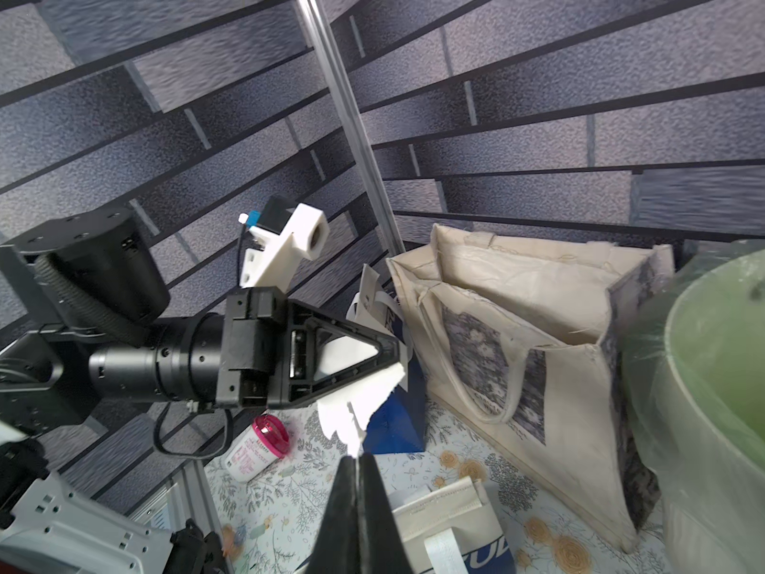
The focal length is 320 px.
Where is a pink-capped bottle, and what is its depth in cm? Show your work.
Location: (255, 449)
Edge pixels: (241, 433), (271, 463)
Size in the image = sqrt((271 - 241)**2 + (463 - 433)**2) = 42 px
True size ~ 8.2 cm
Depth = focal length * true size / size in the image = 320 * 8.2 / 42 = 62.5 cm
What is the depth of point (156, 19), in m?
0.558
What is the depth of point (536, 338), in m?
0.324
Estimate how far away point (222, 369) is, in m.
0.183
